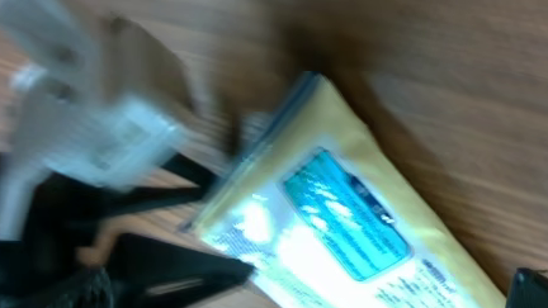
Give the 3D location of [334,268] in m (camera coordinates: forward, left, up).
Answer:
(0.205, -0.030, -0.057)

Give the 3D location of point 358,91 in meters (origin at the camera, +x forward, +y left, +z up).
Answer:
(0.178, -0.037, 0.028)

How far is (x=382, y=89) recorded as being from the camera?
0.563ft

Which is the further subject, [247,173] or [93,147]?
[247,173]

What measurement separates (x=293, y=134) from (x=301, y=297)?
9.7 cm

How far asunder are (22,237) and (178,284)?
0.07 meters

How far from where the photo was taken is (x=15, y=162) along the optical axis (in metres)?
0.14

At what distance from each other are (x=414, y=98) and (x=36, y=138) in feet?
0.45

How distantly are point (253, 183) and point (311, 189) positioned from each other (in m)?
0.03

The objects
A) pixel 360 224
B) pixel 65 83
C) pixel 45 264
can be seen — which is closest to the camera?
pixel 65 83

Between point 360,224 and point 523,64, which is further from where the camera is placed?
point 360,224

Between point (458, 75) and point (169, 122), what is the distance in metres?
0.11

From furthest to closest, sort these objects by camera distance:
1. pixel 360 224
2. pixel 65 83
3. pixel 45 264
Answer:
pixel 360 224, pixel 45 264, pixel 65 83

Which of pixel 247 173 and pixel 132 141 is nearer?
pixel 132 141

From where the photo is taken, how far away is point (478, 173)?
0.17 meters

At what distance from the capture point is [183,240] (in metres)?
0.32

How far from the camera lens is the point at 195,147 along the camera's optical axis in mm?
256

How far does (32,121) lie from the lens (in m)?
0.14

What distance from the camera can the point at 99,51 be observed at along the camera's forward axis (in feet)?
0.42

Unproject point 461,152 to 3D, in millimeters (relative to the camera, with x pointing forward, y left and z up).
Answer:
(165, -78, 1)

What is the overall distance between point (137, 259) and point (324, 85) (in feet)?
0.34

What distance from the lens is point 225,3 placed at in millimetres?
195

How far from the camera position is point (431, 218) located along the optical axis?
18.0cm
